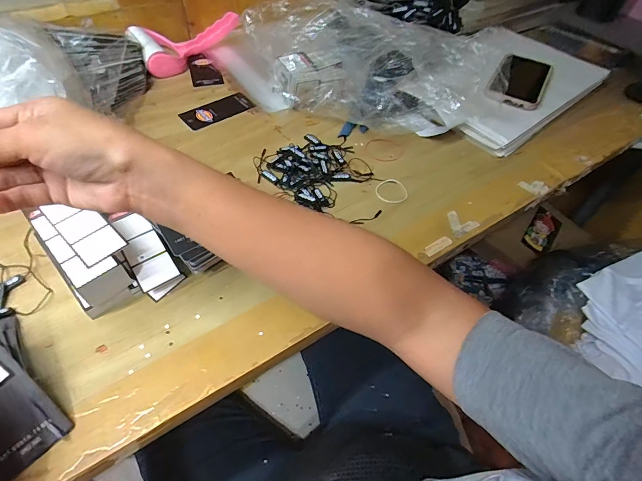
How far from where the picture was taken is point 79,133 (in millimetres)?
188

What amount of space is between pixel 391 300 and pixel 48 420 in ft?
0.867

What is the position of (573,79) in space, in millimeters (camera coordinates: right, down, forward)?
(427, -273, 599)

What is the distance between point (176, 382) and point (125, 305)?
0.091 m

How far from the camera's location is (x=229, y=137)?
0.488m

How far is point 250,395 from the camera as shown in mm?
529

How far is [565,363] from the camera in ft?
0.684

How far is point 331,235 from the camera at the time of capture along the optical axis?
237 millimetres

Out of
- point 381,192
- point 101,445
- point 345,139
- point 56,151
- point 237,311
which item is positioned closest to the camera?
point 56,151

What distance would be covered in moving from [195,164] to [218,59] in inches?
20.18

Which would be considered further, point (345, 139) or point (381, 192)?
point (345, 139)

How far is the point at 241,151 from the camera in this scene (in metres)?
0.475

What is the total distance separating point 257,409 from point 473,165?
462mm

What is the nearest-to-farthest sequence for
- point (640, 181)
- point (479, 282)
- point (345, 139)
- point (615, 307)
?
point (345, 139)
point (615, 307)
point (640, 181)
point (479, 282)

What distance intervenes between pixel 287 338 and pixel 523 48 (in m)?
0.716

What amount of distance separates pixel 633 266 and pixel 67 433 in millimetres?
874

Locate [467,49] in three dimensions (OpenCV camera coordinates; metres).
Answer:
(0.161, -0.210, 0.390)

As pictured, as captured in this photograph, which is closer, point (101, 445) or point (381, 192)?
point (101, 445)

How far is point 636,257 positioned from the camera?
2.221ft

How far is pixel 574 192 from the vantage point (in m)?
0.861

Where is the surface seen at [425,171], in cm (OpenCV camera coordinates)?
(13.8, -9.1, 46.7)

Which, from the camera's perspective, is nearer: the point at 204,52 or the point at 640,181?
the point at 204,52

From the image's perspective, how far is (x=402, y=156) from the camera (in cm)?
47.9
